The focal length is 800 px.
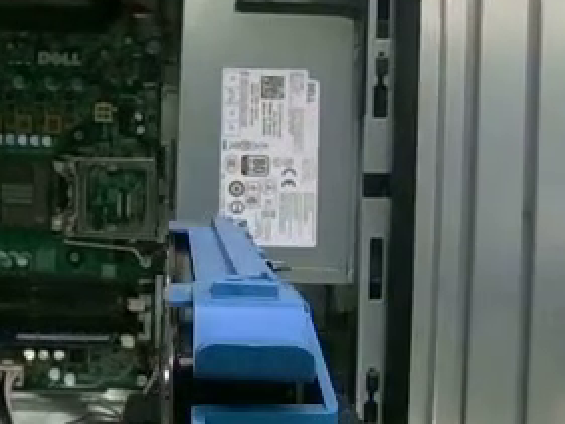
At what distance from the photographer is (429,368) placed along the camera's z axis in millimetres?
543

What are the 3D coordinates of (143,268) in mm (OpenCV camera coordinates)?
(-85, 34, 489)

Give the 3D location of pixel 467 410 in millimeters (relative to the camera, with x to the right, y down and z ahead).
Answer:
(117, 127, 550)

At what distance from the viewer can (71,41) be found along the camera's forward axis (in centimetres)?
46.9

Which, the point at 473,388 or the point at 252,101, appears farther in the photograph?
the point at 473,388

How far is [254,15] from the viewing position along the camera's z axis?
34.5 centimetres

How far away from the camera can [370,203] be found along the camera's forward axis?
0.351 meters

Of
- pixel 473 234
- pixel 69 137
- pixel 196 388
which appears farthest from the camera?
pixel 473 234

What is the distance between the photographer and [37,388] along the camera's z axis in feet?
1.576

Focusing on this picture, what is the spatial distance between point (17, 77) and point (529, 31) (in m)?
0.329

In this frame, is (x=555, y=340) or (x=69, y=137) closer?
(x=69, y=137)

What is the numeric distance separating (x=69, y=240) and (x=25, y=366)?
0.079m

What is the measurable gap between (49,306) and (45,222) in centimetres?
5.1

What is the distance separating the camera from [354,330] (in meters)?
0.360

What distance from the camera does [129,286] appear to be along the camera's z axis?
1.592 ft

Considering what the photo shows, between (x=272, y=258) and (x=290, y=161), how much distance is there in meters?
0.043

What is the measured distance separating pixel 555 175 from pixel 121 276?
287 mm

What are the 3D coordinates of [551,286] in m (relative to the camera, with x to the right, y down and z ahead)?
(0.172, 0.047, 0.550)

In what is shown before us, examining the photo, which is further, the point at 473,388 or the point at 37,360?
the point at 473,388

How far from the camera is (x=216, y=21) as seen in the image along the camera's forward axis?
343mm

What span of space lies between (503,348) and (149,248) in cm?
24.0

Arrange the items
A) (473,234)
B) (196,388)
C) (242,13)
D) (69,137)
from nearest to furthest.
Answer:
(196,388) < (242,13) < (69,137) < (473,234)

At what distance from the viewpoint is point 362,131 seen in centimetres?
35.1
